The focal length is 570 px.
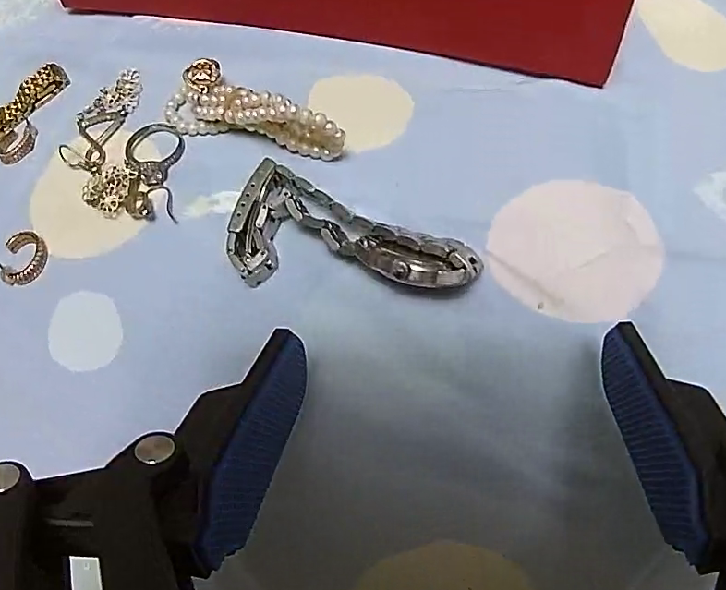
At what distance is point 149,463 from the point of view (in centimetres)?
8.1

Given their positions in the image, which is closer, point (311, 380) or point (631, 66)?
point (311, 380)

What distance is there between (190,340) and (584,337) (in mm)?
100

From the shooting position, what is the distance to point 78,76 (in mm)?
196

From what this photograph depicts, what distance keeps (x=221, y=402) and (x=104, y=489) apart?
0.028 m

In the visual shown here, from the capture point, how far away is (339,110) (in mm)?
172

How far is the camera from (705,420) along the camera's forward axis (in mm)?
80

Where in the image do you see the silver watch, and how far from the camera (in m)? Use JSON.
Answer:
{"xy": [358, 236], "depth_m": 0.146}

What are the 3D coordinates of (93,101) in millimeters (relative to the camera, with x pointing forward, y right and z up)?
(187, -103, 66)

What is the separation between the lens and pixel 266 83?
180 mm

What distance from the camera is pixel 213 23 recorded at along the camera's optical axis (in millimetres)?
196

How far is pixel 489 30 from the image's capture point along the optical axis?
0.158m

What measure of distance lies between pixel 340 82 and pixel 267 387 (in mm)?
112

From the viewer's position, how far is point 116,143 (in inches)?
6.97

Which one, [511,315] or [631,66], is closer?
[511,315]

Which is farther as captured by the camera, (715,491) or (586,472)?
(586,472)

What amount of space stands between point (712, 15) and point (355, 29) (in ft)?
0.478

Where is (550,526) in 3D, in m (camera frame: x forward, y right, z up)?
(0.117, 0.040, -0.054)
